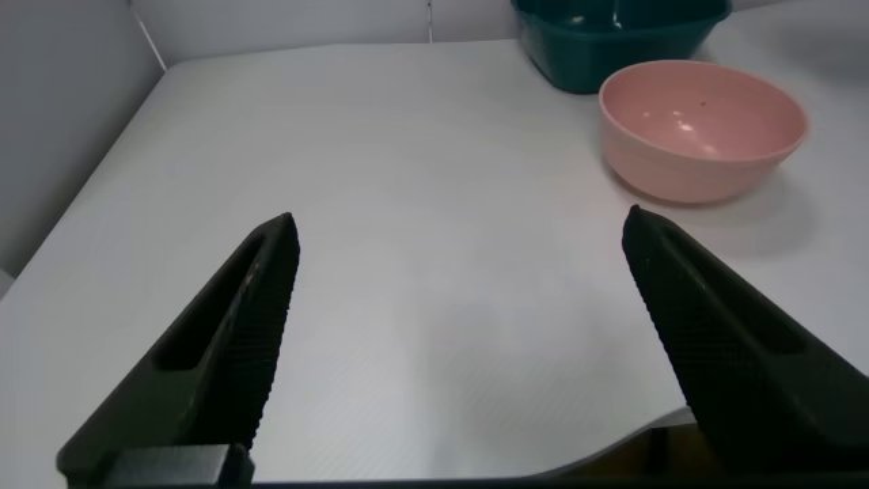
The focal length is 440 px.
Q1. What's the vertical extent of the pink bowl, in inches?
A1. 2.7

